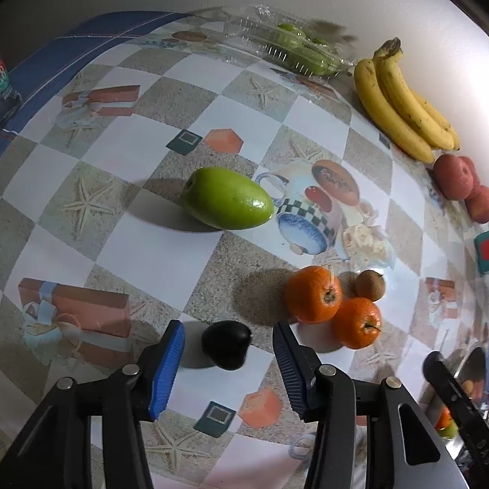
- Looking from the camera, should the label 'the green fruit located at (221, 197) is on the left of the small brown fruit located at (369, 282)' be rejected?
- No
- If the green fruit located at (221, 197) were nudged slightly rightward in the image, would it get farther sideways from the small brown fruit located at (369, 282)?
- No
